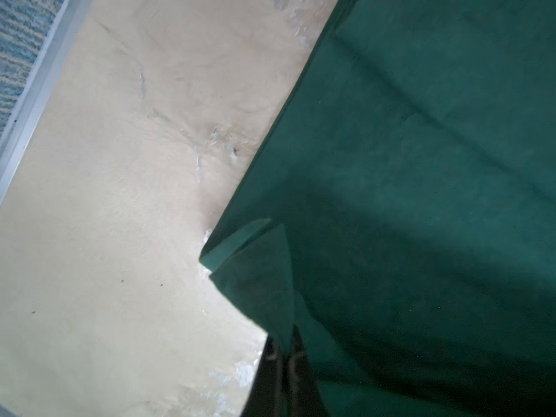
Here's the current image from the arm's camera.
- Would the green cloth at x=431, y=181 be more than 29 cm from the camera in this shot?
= nope
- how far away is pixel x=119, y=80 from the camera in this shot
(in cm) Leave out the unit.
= 15.8
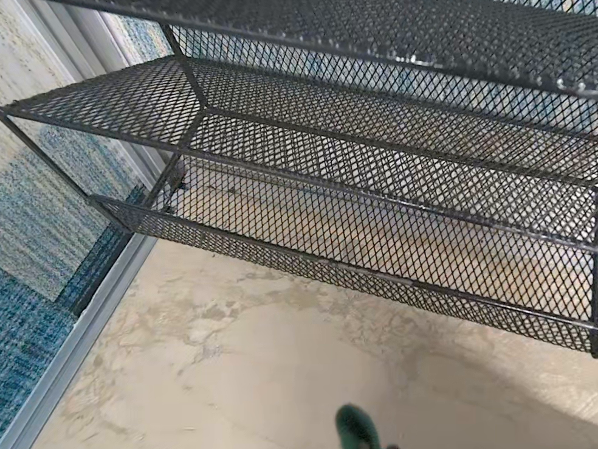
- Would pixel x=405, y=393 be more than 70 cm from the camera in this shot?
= nope
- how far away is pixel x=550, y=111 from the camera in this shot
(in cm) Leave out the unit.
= 24.9
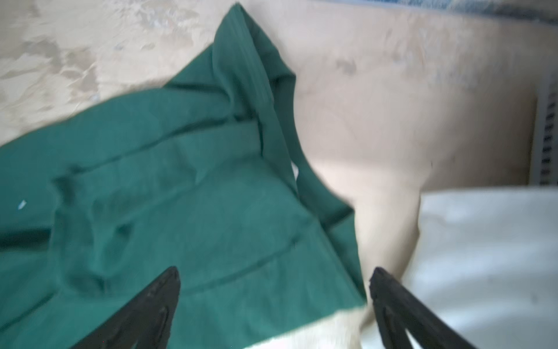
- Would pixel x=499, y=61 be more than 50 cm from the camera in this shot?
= nope
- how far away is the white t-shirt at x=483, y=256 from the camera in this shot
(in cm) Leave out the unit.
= 14.0
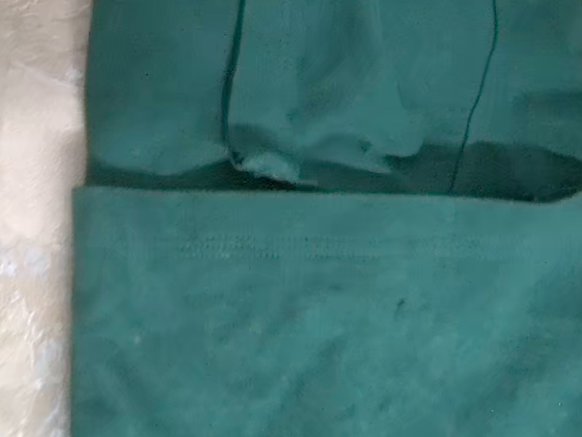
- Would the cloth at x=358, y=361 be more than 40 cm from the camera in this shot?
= nope
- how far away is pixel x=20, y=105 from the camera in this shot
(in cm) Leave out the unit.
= 18.7
